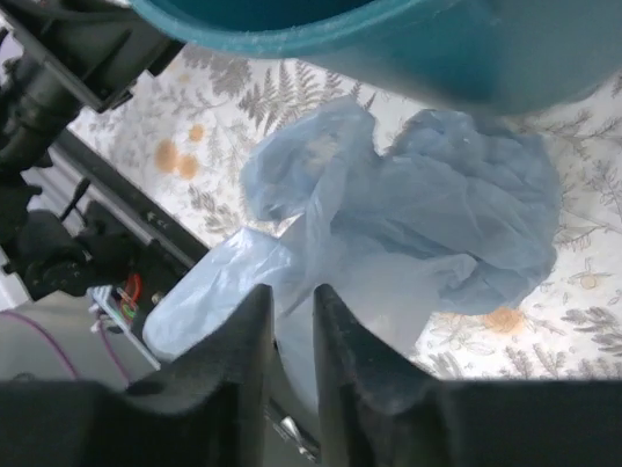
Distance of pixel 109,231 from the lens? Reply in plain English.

Maybe 24.8in.

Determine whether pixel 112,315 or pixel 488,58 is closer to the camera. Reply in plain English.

That's pixel 488,58.

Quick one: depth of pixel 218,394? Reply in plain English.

2.6in from the camera.

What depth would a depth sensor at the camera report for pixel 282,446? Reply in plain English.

Approximately 19.2in.

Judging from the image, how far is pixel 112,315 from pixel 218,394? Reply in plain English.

About 24.8in, straight-line.

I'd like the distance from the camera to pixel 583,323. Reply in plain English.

Roughly 13.7in from the viewpoint.

